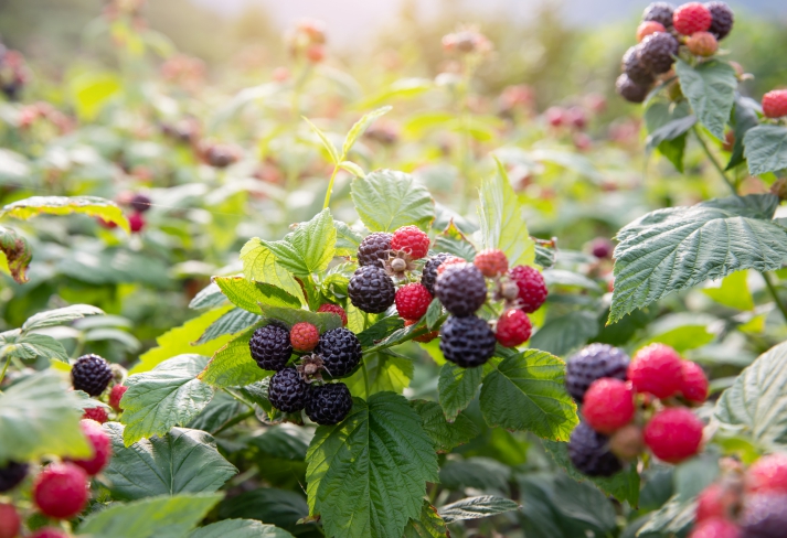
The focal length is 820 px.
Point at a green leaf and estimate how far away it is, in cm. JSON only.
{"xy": [165, 464], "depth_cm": 28.1}
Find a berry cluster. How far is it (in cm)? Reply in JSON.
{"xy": [634, 406], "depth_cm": 19.9}
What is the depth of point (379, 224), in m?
0.297
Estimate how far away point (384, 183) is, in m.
0.310
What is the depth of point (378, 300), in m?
0.256
